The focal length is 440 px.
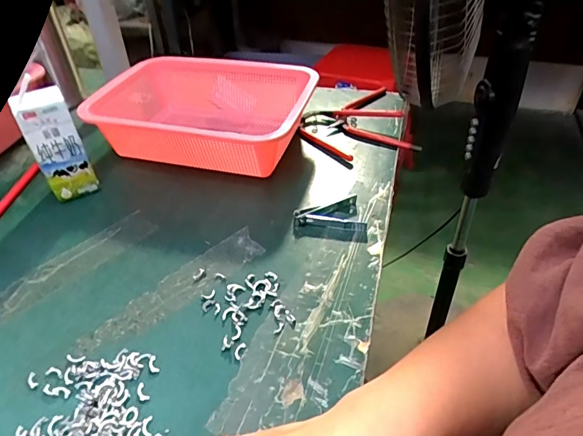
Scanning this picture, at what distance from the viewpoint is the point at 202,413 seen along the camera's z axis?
0.314 meters

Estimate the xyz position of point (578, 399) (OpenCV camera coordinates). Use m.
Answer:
(0.131, 0.083, 0.198)

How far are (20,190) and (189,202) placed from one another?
0.663 ft

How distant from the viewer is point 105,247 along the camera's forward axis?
44.6 cm

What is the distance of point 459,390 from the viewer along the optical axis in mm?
261

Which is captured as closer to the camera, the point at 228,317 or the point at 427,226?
the point at 228,317

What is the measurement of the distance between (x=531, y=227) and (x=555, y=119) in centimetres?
93.3

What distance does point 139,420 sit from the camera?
1.014ft

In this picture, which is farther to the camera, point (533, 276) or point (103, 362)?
point (103, 362)

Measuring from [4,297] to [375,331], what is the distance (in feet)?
3.110

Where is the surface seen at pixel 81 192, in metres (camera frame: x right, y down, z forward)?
(-0.243, -0.030, 0.505)

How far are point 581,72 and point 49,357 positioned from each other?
8.055 feet

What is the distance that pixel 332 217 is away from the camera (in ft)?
1.477

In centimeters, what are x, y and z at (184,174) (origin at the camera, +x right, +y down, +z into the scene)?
(-13.1, -5.4, 53.6)

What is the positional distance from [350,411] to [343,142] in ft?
1.279

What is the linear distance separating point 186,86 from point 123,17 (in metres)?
1.348

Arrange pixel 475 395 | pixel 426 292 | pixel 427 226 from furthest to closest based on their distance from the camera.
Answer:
pixel 427 226 → pixel 426 292 → pixel 475 395

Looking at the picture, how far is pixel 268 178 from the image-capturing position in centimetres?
52.3

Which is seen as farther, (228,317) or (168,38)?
(168,38)

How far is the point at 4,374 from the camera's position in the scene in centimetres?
34.1

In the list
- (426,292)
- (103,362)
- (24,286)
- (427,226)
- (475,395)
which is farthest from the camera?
(427,226)

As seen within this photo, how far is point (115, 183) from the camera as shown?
0.523 meters

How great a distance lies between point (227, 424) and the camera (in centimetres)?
30.7
